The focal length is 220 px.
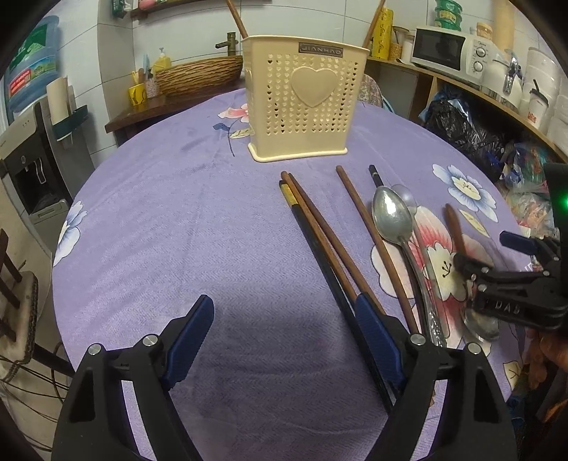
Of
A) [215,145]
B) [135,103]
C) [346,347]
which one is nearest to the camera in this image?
[346,347]

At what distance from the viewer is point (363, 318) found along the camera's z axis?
0.10 m

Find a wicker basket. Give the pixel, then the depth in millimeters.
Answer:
[199, 75], 580 millimeters

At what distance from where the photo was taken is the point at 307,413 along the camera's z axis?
0.09m

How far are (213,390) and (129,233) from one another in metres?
0.16

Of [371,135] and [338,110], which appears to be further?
[371,135]

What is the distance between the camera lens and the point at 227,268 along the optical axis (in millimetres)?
155

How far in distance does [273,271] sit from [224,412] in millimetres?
102

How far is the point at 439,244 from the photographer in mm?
179

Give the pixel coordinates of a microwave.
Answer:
(447,50)

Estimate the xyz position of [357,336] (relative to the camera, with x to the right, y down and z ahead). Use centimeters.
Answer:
(4.6, 6.3, 12.4)

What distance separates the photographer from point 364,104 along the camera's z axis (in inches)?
19.90

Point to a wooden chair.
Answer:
(18, 285)

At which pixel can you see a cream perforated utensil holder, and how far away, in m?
(302, 103), 0.212 m

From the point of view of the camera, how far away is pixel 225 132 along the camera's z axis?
1.053ft

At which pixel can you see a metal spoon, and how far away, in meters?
(394,216), 0.170 meters

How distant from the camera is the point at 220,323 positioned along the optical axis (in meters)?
0.13

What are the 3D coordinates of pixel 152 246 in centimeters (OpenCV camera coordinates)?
(-11.4, 0.8, 16.4)

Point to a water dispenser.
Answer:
(28,142)

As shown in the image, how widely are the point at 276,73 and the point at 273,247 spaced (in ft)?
0.58

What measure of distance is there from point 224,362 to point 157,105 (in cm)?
88.9

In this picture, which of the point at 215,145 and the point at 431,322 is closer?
the point at 431,322

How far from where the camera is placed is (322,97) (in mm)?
210
